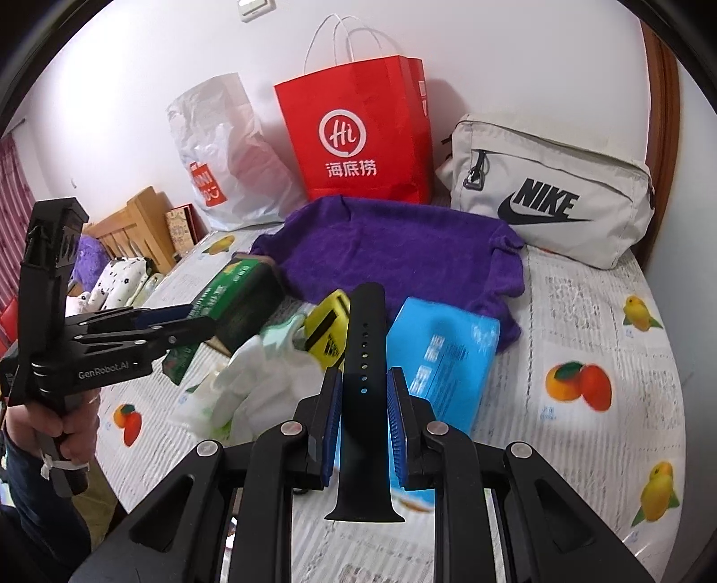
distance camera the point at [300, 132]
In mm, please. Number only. 402
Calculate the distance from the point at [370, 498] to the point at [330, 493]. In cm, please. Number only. 12.7
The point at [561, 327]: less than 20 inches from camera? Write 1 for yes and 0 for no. 1
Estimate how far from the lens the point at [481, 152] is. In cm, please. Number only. 33.4
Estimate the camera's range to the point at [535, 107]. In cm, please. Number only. 32.7
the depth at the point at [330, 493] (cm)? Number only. 18.3
